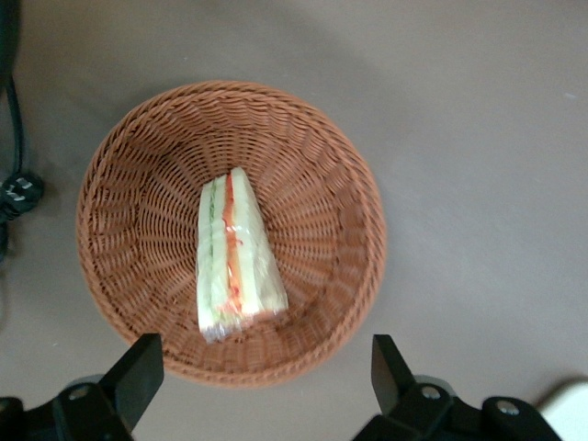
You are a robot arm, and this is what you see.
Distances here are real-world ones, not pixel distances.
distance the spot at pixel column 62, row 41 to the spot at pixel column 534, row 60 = 46.9 cm
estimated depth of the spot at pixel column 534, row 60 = 34.0 cm
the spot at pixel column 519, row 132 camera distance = 35.2 cm
